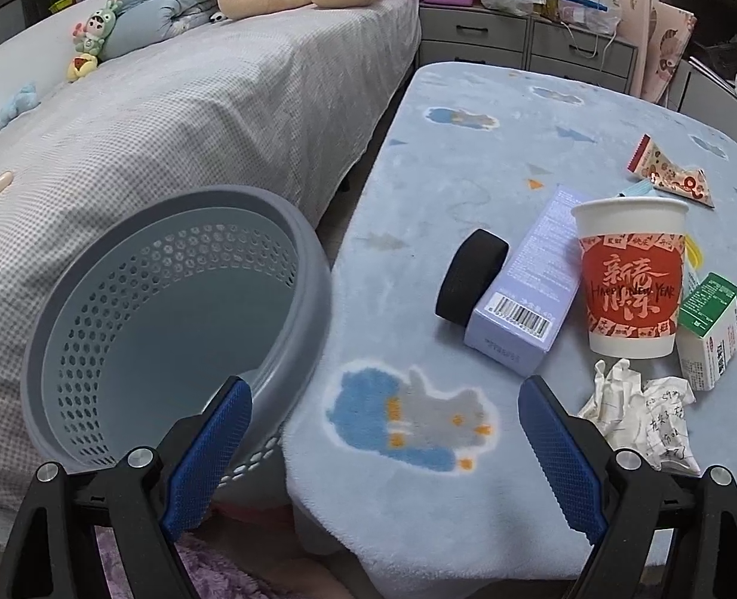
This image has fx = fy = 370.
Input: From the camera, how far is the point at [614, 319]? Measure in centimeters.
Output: Approx. 15.6 centimeters
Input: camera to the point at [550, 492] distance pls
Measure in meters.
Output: Approx. 0.146 meters
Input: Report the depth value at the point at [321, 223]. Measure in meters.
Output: Approx. 0.952 meters
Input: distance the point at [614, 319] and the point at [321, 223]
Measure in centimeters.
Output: Approx. 86.0 centimeters
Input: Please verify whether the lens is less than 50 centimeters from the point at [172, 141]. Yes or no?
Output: Yes
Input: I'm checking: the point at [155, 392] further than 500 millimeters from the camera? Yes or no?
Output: No
